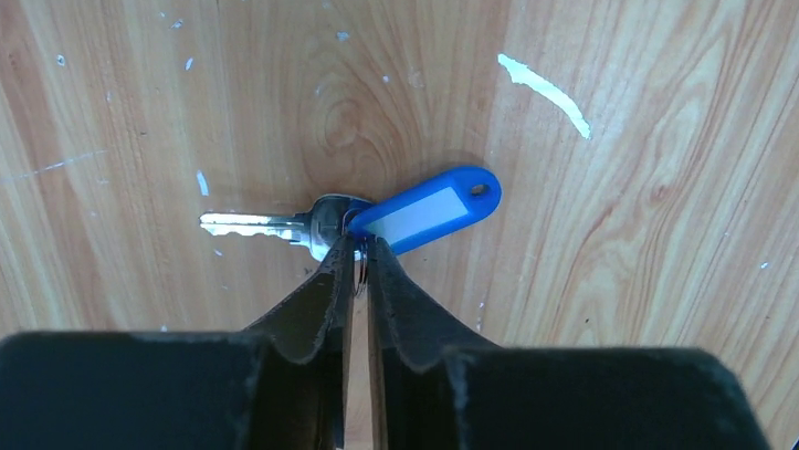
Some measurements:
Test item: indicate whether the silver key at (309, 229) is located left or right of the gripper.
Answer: left
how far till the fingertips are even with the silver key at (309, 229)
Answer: 0.2 inches
